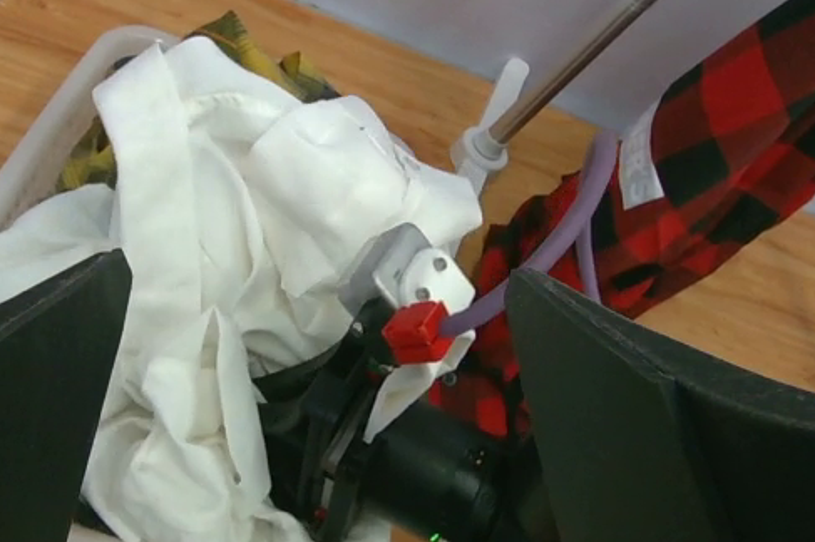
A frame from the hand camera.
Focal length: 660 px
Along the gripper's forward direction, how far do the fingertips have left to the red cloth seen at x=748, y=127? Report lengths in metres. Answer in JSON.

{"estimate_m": 0.176}

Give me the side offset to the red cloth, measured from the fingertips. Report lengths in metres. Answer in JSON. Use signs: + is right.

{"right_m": 0.229}

